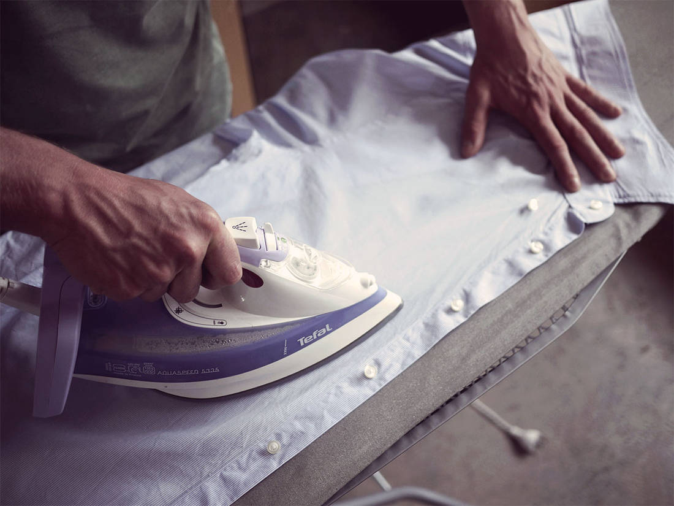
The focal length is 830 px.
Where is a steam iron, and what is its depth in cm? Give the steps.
Location: (208, 327)
Endpoints: (38, 354), (399, 297)
Span in the image = sqrt((399 - 38)**2 + (354 - 297)**2) = 365 px
True span ~ 27.0 cm
Depth = focal length * true span / span in the image = 830 * 27.0 / 365 = 61.4 cm
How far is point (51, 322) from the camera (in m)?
0.573
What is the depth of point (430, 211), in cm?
69.5
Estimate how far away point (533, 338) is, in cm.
65.2
